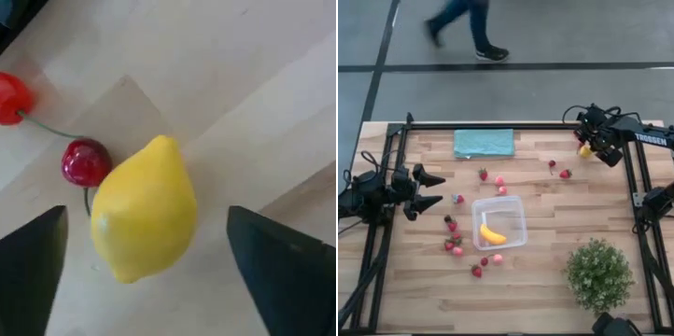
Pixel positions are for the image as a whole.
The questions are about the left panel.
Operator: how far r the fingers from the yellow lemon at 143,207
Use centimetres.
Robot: 0.7 cm
